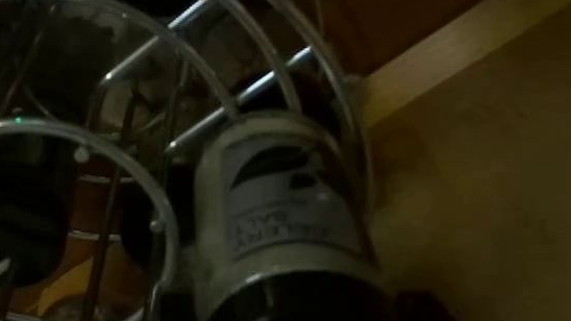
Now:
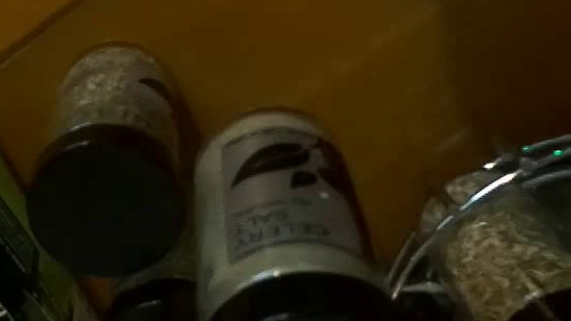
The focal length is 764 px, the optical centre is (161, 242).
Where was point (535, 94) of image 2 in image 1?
out of view
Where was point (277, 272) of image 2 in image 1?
moved
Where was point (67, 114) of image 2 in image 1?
out of view
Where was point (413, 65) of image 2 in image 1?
out of view
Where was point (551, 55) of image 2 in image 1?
out of view
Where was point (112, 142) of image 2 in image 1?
out of view
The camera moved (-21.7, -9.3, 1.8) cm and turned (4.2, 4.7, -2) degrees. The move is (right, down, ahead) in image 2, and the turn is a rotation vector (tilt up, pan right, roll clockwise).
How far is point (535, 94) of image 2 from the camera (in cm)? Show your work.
Match in image 1: out of view, so can't triangulate
Depth ~ 29.0 cm
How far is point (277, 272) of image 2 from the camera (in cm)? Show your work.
Match in image 1: it moved, so can't triangulate
Depth ~ 15.2 cm
